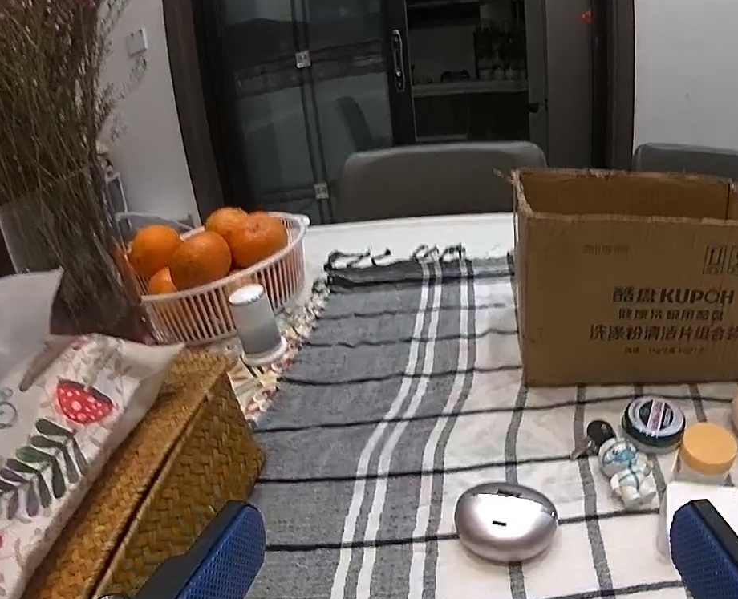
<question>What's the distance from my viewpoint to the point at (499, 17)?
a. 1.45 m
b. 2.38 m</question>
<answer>b</answer>
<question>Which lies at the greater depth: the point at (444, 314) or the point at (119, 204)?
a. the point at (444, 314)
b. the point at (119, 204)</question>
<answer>b</answer>
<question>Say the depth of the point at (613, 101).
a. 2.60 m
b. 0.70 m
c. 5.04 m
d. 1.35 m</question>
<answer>d</answer>
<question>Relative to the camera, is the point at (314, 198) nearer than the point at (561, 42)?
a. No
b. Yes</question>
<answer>a</answer>
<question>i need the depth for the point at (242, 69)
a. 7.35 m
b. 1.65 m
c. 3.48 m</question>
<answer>b</answer>
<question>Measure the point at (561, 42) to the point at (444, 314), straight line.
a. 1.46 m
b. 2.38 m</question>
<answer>a</answer>
